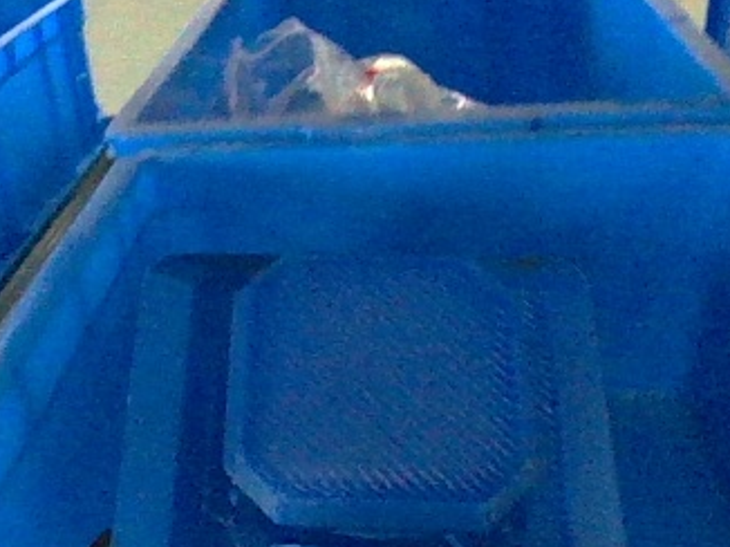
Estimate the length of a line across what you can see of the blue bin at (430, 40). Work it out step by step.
Real span: about 35.1 cm
Edge pixels: (172, 52), (697, 29)
Span in the image = sqrt((697 - 172)^2 + (52 - 29)^2) = 526 px
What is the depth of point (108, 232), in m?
0.432
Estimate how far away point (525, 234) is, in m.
0.483
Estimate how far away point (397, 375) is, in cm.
7.4
